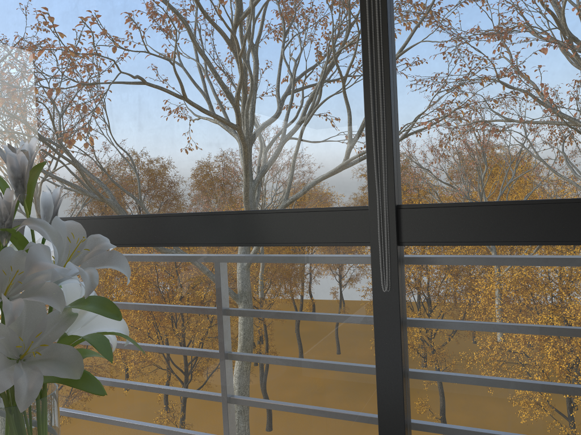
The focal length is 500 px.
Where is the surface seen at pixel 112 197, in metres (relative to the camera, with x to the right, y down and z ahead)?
(-4.43, -0.36, 12.52)

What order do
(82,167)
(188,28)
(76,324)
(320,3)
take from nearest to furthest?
(76,324) < (320,3) < (188,28) < (82,167)

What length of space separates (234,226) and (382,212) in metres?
0.40

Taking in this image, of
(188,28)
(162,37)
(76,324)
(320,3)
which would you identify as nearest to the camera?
(76,324)

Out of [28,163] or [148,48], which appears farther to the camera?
[148,48]

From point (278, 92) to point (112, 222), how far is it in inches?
563

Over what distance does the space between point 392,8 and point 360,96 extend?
2073 millimetres

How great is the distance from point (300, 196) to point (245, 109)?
2.72m

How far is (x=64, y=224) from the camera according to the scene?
1041mm

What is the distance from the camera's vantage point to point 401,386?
1136 mm

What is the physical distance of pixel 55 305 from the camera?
0.91 metres

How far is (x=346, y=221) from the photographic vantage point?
1.19m

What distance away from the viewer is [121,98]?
344 cm

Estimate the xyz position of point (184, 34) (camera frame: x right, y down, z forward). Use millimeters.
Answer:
(-731, -1222, 3456)

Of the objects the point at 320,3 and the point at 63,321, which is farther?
the point at 320,3

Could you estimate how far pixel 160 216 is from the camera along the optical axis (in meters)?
1.41

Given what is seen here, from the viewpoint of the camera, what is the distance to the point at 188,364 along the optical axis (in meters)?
36.0

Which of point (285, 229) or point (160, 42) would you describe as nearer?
point (285, 229)

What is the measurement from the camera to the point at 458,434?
12.8 ft

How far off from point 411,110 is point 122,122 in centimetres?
201

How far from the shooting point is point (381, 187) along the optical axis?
1131 mm

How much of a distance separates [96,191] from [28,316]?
12279 mm

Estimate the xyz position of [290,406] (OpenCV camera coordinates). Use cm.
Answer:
(0, 170, 438)
